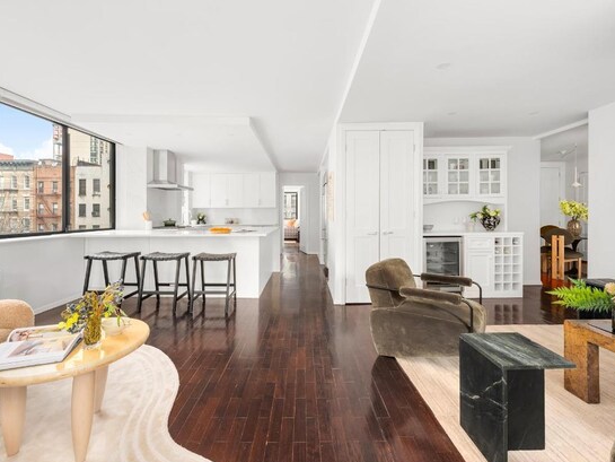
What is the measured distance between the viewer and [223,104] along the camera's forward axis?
4.39 m

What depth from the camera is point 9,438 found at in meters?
1.81

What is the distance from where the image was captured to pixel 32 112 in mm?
4541

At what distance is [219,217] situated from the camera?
10034 millimetres

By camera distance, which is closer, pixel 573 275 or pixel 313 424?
pixel 313 424

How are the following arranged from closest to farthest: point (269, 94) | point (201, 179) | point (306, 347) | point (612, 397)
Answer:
point (612, 397) < point (306, 347) < point (269, 94) < point (201, 179)

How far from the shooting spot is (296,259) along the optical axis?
9.67 meters

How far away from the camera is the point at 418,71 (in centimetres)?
306

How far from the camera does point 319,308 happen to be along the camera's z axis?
4657 millimetres

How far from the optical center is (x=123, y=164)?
21.0ft

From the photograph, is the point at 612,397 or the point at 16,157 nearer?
the point at 612,397

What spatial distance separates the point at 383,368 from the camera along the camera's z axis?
279cm

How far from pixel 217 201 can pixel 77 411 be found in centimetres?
818

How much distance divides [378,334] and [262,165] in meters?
6.27

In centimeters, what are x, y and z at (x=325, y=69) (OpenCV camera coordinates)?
(18, -158, 329)

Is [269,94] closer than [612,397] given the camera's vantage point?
No

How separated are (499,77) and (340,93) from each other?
165cm

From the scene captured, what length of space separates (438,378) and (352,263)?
91.8 inches

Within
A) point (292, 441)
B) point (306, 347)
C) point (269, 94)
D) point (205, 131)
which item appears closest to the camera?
point (292, 441)

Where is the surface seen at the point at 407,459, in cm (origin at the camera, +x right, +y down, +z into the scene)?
(52, 119, 173)

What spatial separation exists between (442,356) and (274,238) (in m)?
5.20

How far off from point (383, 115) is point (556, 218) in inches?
246

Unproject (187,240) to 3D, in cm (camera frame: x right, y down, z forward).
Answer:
(-187, 14, 541)
